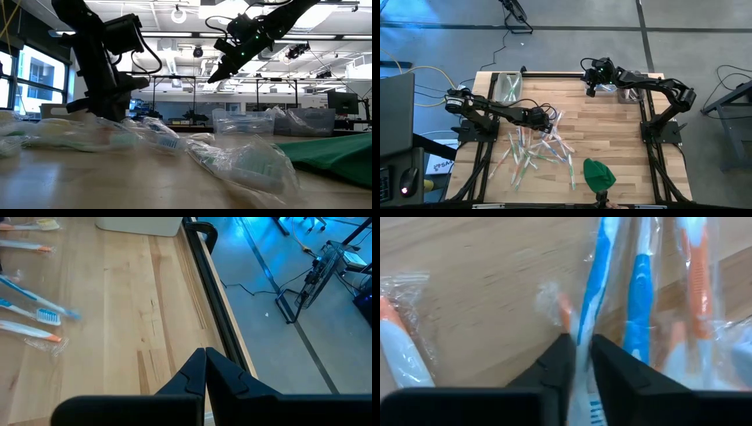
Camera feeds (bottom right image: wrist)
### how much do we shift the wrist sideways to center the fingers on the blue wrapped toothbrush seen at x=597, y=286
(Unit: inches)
0.3 in right

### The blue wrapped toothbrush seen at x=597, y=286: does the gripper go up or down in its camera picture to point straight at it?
up

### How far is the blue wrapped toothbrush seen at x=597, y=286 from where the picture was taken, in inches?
4.2 in

